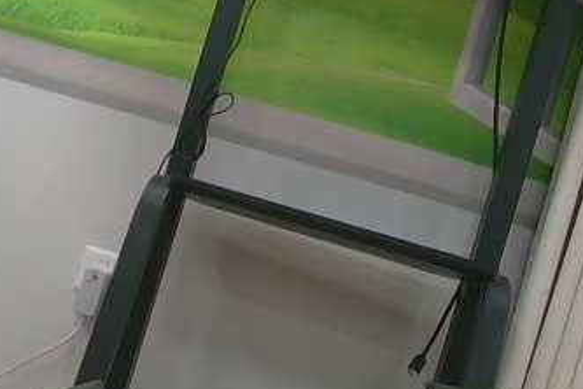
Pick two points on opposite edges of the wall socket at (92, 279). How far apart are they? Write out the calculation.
Physical size ≈ 12.4 cm
Edges: (81, 313), (103, 249)
Size in pixels = sqrt((103 - 81)^2 + (313 - 249)^2) = 68 px
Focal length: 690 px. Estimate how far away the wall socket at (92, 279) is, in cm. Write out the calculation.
Distance = focal length * physical size / size in pixels = 690 * 12.4 / 68 = 125.8 cm
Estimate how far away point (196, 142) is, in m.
1.140
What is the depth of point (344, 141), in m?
1.248
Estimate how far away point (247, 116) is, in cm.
126.1
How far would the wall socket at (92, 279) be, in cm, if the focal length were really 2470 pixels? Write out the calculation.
Distance = focal length * physical size / size in pixels = 2470 * 12.4 / 68 = 450.4 cm
